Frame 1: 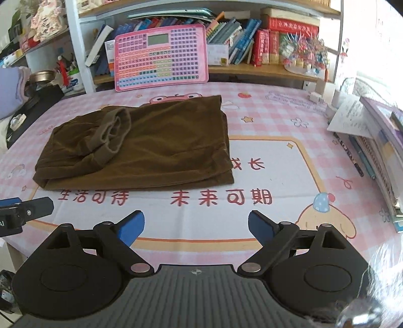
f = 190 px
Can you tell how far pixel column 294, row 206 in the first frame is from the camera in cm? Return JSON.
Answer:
{"answer_cm": 22.5}
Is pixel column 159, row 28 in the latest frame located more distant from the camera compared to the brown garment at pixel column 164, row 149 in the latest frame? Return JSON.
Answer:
{"answer": true}
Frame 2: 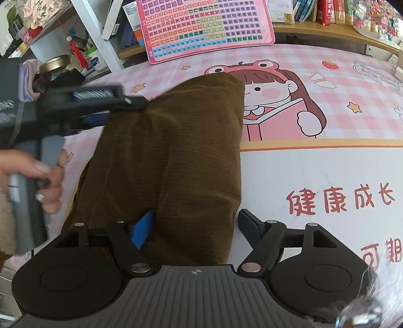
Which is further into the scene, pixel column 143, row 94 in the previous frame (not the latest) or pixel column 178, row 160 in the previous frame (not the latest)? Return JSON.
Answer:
{"answer": "pixel column 143, row 94 in the previous frame (not the latest)"}
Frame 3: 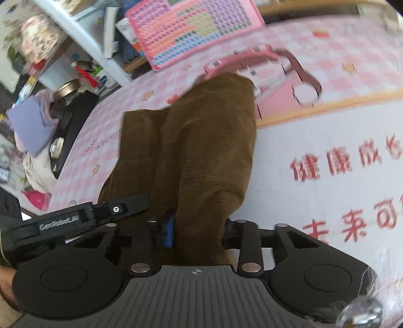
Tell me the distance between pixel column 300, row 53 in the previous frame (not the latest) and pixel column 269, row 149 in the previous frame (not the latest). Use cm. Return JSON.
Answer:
{"answer_cm": 29.3}
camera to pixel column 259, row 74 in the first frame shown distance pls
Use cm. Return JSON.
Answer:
{"answer_cm": 55.7}
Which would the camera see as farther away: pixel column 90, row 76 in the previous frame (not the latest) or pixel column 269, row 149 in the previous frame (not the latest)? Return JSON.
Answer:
{"answer": "pixel column 90, row 76 in the previous frame (not the latest)"}
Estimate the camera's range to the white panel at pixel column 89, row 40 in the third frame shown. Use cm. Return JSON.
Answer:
{"answer_cm": 40.4}
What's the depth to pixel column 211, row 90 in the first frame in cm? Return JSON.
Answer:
{"answer_cm": 51.5}
